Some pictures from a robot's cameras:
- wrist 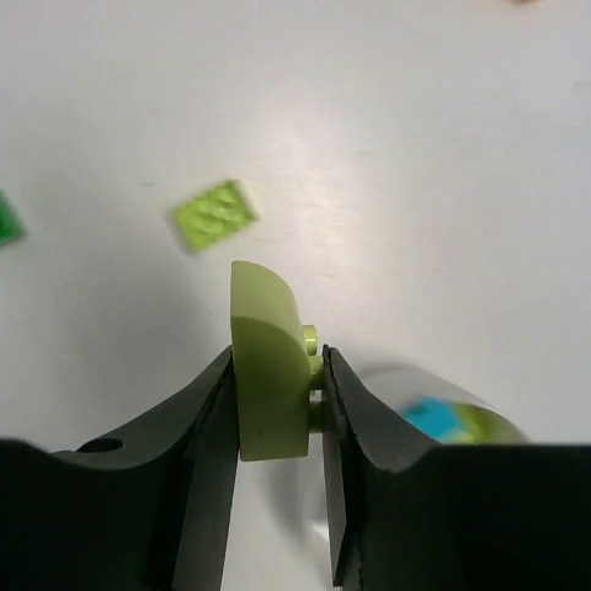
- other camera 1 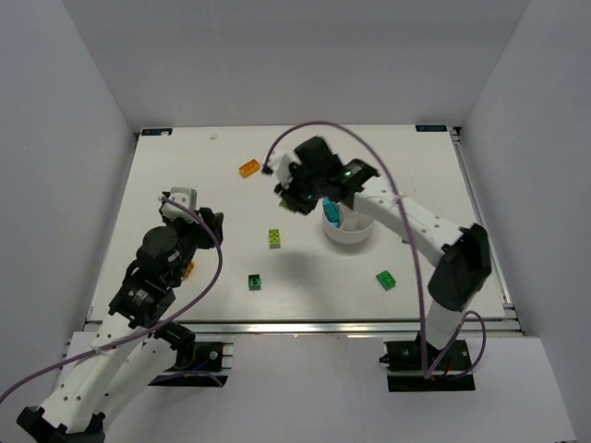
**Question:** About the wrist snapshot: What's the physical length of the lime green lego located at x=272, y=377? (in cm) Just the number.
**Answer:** 5.4

